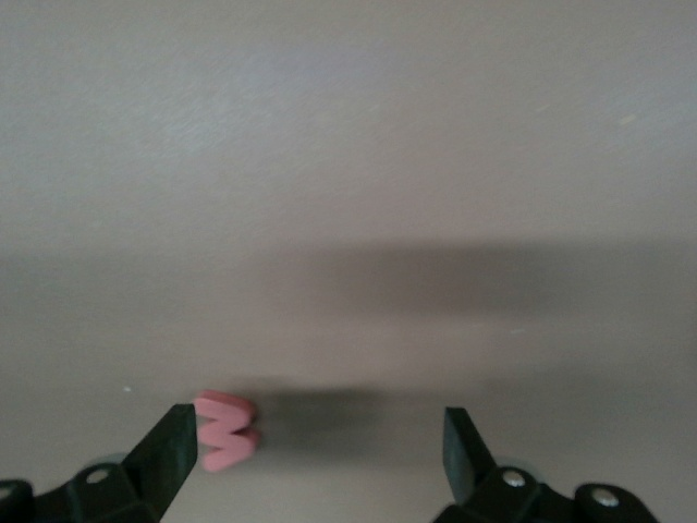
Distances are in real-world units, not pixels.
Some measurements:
How far does the point at (197, 80) sit from the point at (509, 165)? -> About 13.1 cm.
What's the camera depth reading for the point at (183, 268)? -> About 18.3 cm.
Judging from the image, how far is the point at (282, 377) from the point at (307, 445)? -> About 3.4 cm.
Less than 30 cm from the camera: is that where the point at (197, 80) is? -> Yep.
Depth of the point at (639, 60) from the viewer? -> About 16.3 cm.
The point at (433, 336) — depth? -> About 18.3 cm.
depth from camera for the point at (282, 377) -> About 18.8 cm.
